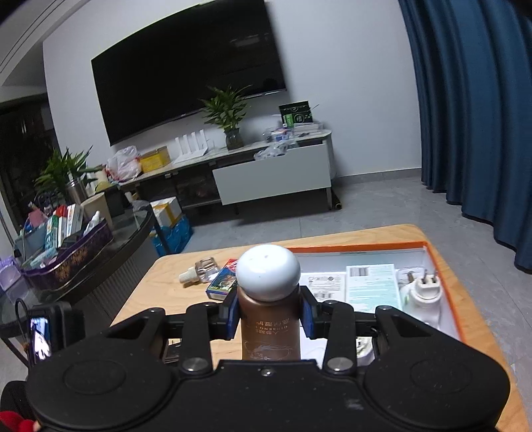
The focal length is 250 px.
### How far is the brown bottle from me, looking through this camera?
~11.0 cm

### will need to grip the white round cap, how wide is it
~2.9 cm

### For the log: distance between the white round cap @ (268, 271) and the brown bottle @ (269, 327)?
~2.9 cm

